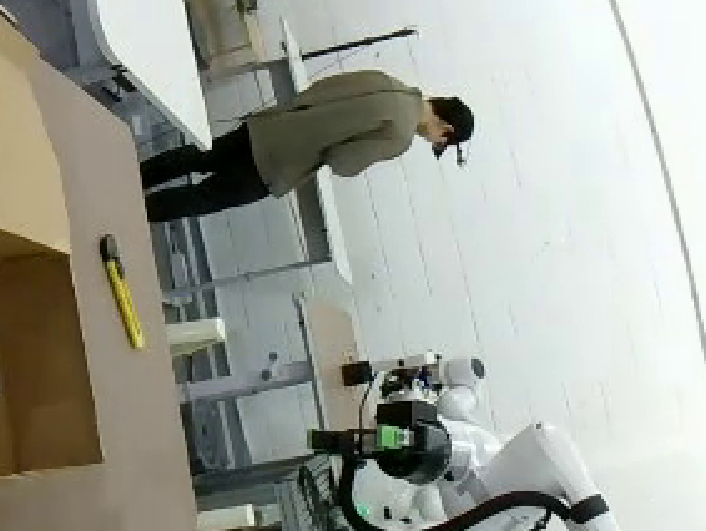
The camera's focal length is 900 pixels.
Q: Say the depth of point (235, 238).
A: 423.5 cm
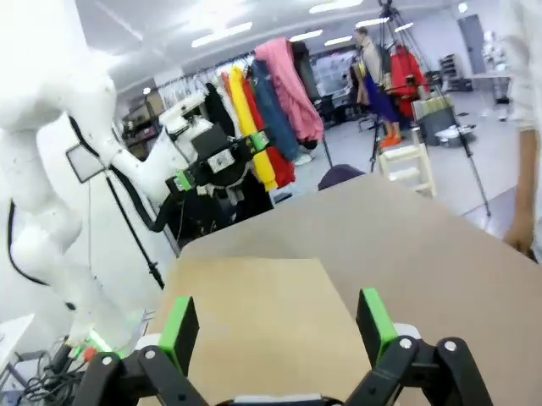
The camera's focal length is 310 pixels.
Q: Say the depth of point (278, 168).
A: 179.4 cm
